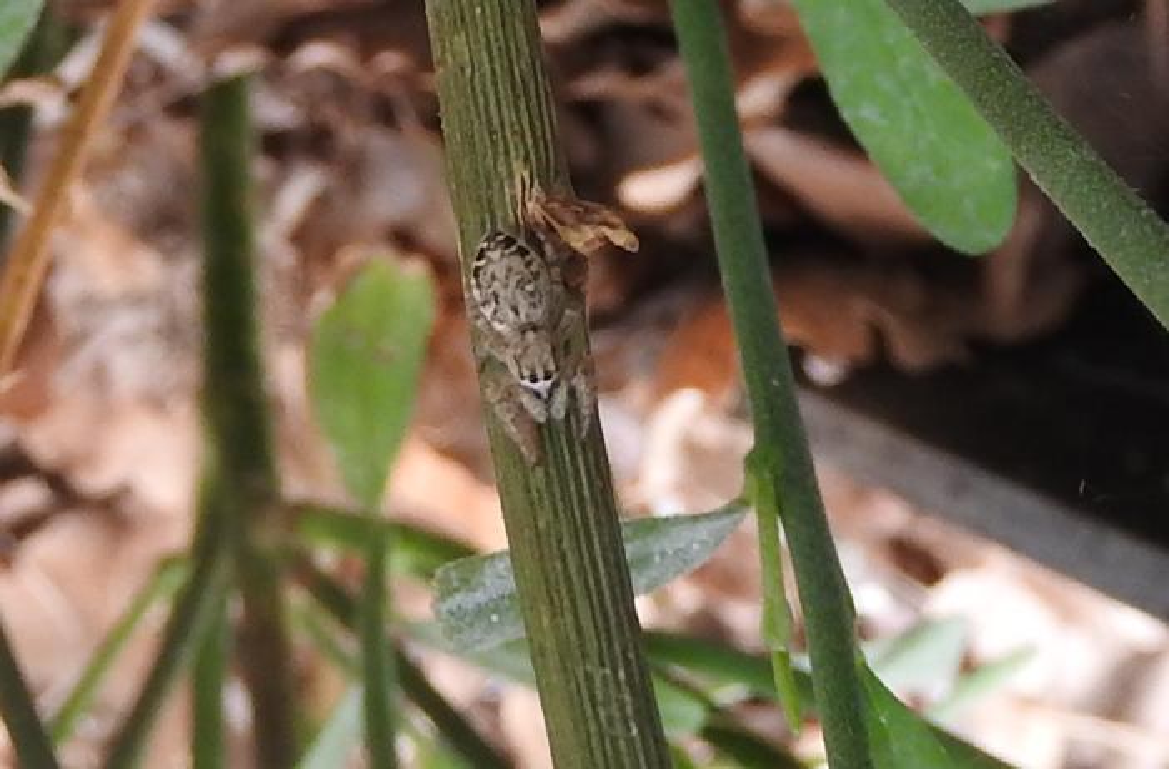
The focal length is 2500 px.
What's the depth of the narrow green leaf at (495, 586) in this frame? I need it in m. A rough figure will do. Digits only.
0.11
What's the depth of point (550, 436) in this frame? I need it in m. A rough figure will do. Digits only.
0.09
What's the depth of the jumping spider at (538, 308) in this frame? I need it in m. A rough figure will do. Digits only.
0.10
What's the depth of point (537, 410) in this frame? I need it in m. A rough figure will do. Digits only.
0.09
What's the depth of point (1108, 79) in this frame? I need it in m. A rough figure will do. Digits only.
0.16
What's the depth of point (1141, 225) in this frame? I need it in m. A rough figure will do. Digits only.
0.09
